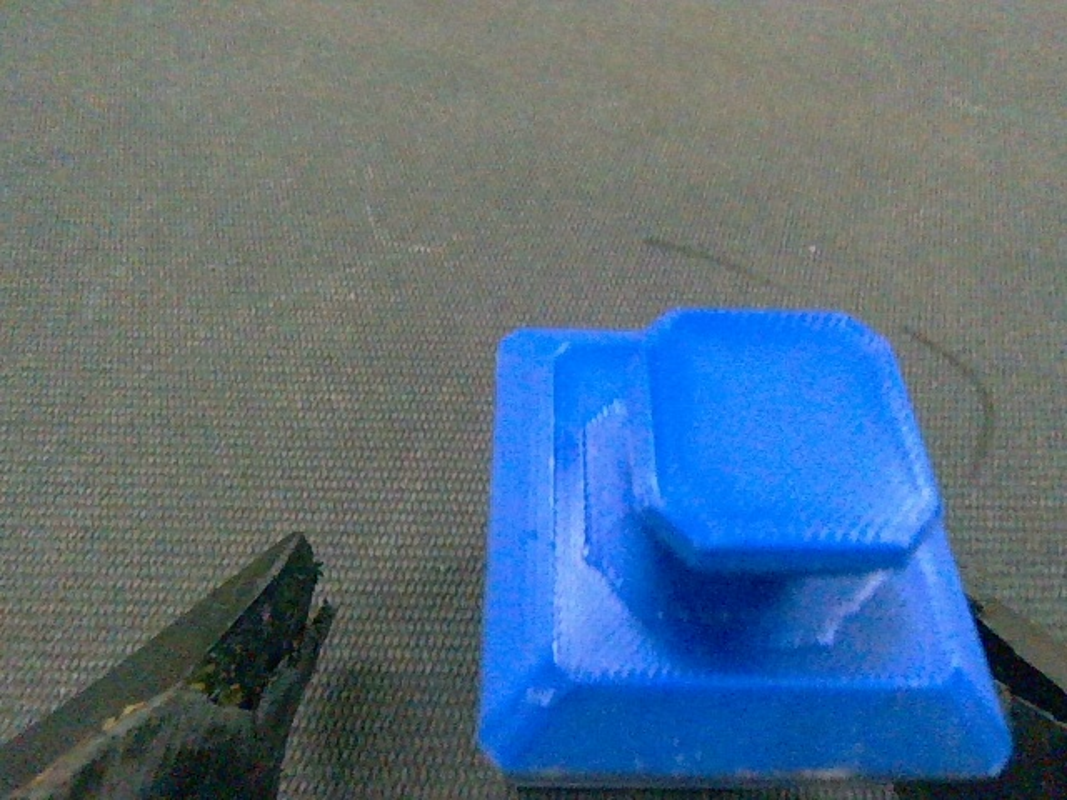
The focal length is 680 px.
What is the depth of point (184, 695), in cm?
6.5
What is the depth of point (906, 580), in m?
0.066
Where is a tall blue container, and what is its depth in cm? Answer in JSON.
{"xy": [727, 604], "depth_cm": 5.8}
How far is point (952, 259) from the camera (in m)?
0.185
